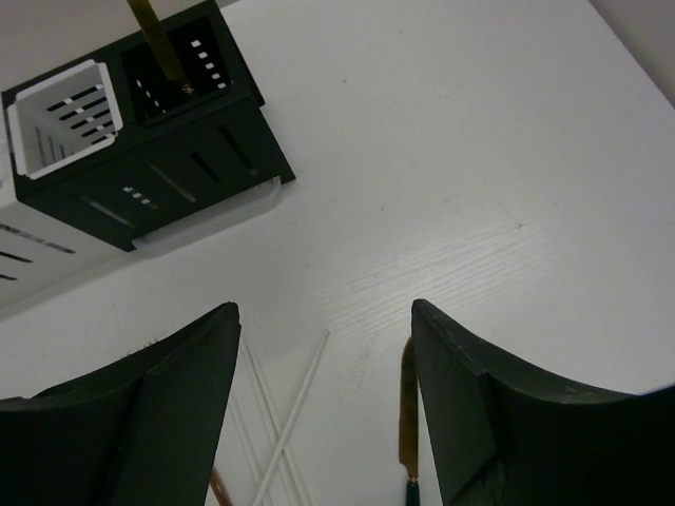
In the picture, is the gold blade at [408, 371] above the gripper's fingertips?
No.
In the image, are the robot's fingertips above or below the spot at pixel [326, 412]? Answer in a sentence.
The robot's fingertips appear above the spot at pixel [326, 412] in the image.
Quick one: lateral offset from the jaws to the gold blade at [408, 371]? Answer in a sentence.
The lateral move that lines the hand up with the gold blade at [408, 371] is 63 millimetres to the right.
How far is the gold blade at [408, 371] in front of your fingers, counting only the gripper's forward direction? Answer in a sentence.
Ignoring sideways offset, the gold blade at [408, 371] is ahead of the fingertips along the gripper's axis by 68 millimetres.
